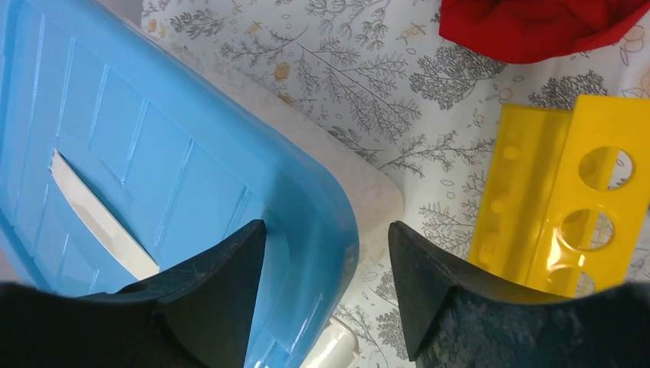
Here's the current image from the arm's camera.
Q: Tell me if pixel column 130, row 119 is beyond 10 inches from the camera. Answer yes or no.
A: no
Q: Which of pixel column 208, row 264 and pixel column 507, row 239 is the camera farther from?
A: pixel column 507, row 239
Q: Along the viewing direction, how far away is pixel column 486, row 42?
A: 9.4 inches
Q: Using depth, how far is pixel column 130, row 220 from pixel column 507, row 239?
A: 10.4 inches
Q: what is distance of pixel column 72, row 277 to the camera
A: 9.4 inches
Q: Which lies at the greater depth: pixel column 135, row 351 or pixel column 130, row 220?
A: pixel column 130, row 220
